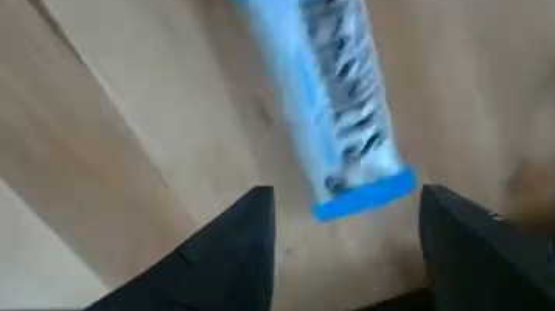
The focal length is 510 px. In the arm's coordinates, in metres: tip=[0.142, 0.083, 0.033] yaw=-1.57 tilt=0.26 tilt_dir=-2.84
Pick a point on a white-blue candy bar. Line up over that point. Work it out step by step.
White-blue candy bar: at (322, 95)
Spot straight below the gripper: (335, 106)
Offset right in the picture: about -0.004 m
Offset up in the picture: about 0.004 m
Picture right, in the arm's axes = (cos(yaw), sin(yaw)) = (cos(-1.57), sin(-1.57)) = (0.001, -1.000)
Picture up, in the arm's axes = (-sin(yaw), cos(yaw)) = (1.000, 0.001)
Move = offset right * picture right + offset up * picture up = -0.004 * (0.001, -1.000) + 0.004 * (1.000, 0.001) = (0.004, 0.004) m
New position = tip + move = (0.142, 0.083) + (0.004, 0.004) = (0.146, 0.087) m
Length of the move = sqrt(0.004^2 + 0.004^2) = 0.006 m
Lined up already (within 0.02 m)? 0.006 < 0.02, so yes
